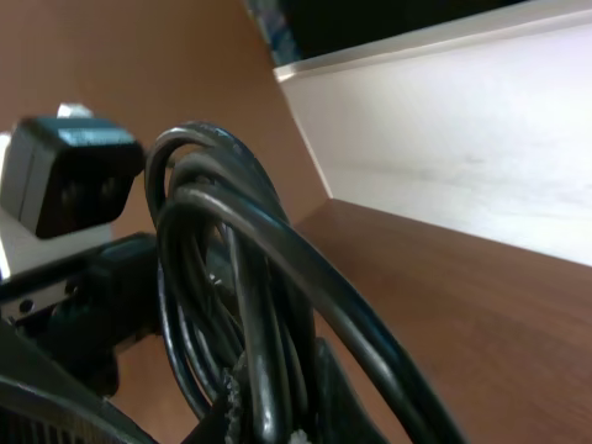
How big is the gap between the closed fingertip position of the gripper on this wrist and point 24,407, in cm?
8.5

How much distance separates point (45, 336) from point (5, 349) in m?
0.05

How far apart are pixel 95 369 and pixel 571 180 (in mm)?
625

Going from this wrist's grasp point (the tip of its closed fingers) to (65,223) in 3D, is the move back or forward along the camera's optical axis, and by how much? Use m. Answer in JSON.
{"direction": "forward", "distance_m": 0.068}

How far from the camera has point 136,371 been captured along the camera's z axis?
0.86 metres

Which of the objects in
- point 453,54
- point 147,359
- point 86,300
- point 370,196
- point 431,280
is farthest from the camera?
point 370,196

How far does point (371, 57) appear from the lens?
29.31 inches

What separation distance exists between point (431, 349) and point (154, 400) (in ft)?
1.70

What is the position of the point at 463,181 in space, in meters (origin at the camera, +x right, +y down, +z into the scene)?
(0.305, -0.073, 0.733)

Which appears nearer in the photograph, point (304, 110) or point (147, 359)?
point (147, 359)

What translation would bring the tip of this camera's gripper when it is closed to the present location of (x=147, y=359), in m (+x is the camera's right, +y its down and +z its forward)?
(-0.328, 0.270, 0.786)

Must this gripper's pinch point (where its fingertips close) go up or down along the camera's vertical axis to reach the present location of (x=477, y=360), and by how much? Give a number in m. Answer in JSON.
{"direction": "down", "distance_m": 0.159}

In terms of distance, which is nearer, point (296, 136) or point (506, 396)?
point (506, 396)

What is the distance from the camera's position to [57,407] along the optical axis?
116mm

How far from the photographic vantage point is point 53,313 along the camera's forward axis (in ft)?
0.58

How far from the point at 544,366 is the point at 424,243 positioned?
1.145 feet

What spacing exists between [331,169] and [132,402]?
2.369ft

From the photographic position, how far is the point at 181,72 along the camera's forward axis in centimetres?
90.3

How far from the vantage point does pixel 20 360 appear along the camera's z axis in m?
0.12

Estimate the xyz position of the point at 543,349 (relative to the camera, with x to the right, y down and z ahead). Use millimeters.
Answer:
(330, 170, 534)

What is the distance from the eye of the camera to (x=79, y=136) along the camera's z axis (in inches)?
5.93

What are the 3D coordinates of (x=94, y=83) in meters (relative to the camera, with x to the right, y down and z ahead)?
(-0.416, -0.287, 0.814)

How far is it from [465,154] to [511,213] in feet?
0.42

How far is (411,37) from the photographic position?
67.4 centimetres

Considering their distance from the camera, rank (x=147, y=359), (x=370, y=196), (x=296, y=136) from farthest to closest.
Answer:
1. (x=296, y=136)
2. (x=370, y=196)
3. (x=147, y=359)

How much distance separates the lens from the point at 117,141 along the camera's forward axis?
0.16 m
